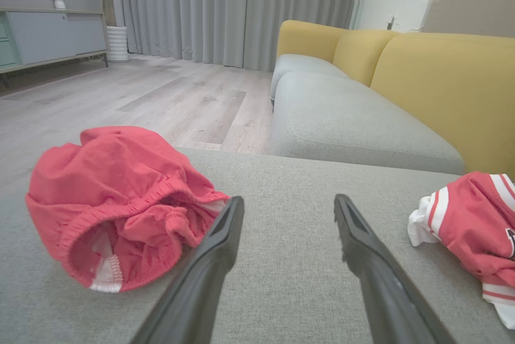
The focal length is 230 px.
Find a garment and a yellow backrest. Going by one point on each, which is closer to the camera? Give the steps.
Garment: pixel (123, 203), depth ≈ 19.4 cm
Yellow backrest: pixel (496, 90), depth ≈ 65.6 cm
Depths: 19.4 < 65.6
Closer to the camera: garment
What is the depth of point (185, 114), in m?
1.536
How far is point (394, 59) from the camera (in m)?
1.270
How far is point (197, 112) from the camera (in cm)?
160.2
